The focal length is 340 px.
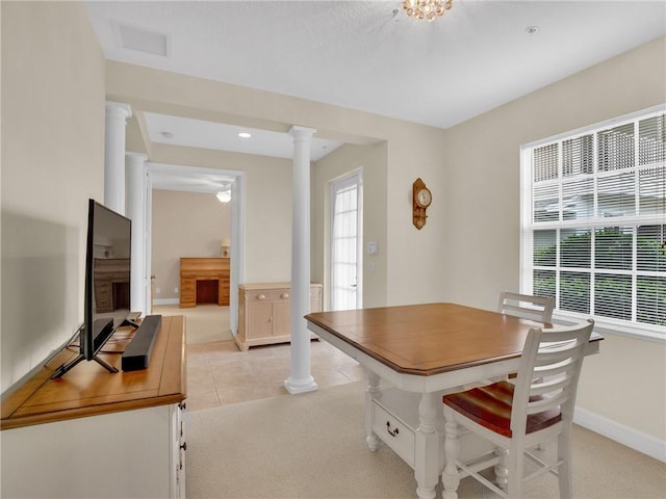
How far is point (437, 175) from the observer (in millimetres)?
3734

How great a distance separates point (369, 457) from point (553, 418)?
1.07 m

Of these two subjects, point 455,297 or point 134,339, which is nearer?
point 134,339

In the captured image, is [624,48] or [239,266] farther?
[239,266]

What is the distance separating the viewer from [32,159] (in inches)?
48.9

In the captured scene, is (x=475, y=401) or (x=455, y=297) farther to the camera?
(x=455, y=297)

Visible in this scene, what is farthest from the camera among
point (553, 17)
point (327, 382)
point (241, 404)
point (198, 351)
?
point (198, 351)

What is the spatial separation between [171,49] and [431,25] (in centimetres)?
169

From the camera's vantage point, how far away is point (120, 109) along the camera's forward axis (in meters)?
2.54

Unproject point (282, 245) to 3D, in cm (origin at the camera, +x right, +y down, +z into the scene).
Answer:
(-73, -5, 493)

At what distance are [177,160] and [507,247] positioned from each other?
3923 mm

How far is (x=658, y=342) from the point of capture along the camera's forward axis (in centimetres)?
213

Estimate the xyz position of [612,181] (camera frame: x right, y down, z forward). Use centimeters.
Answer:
(197, -48, 240)

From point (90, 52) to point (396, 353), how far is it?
2388 mm

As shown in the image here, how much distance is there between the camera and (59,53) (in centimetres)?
151

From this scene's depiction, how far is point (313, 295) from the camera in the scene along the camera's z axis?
4.67m

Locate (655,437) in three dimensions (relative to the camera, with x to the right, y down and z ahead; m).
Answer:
(2.02, 1.18, 2.14)

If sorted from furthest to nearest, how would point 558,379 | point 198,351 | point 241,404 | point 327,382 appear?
point 198,351, point 327,382, point 241,404, point 558,379

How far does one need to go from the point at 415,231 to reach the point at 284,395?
206cm

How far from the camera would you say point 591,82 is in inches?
97.3

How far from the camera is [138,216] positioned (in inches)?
150

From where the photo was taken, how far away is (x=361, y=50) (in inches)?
90.4

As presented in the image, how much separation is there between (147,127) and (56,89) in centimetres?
241
